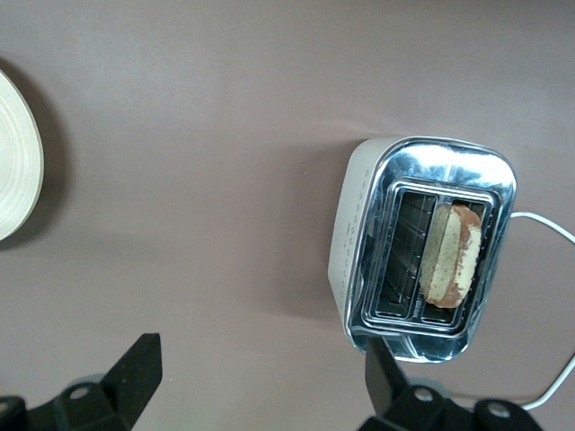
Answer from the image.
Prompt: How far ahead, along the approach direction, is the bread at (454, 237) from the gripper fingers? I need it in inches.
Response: Roughly 7.0 in.

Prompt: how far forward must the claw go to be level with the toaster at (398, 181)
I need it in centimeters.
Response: Roughly 19.1 cm.

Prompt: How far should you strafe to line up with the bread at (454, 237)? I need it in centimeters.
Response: Right by 17.4 cm.

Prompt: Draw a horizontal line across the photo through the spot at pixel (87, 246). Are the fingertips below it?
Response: Yes.

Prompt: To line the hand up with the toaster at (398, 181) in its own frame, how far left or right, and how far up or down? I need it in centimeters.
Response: Right by 12.1 cm and up by 7.3 cm.

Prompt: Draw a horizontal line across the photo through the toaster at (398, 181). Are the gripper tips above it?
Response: No.

